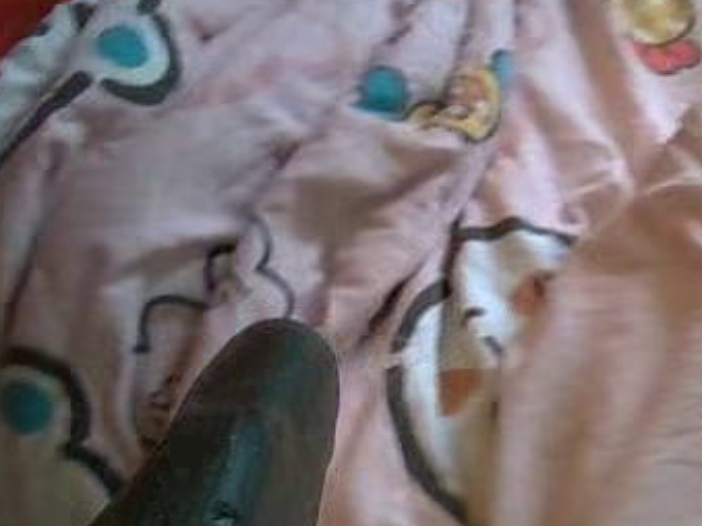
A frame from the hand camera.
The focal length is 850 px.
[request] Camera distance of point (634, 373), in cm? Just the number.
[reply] 35
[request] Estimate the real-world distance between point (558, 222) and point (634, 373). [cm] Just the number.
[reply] 14
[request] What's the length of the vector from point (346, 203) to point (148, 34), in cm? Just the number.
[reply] 14
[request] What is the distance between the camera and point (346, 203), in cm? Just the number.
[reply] 45
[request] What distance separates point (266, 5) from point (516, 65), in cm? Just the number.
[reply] 16
